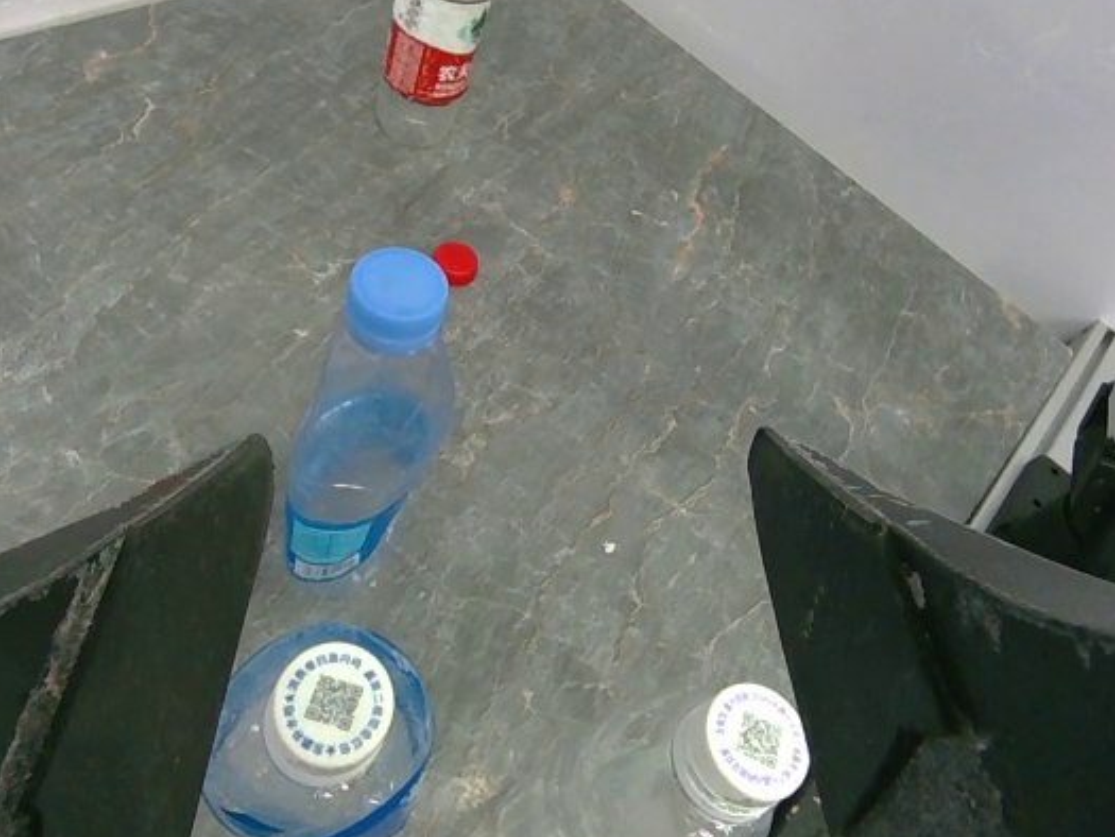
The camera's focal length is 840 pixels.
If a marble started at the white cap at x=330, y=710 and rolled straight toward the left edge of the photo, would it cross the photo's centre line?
No.

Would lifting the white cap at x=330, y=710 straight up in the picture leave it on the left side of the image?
Yes.

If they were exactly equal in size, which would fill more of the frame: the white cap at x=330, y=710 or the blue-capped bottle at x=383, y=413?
The white cap.

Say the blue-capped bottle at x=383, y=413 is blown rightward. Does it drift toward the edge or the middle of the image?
The middle.

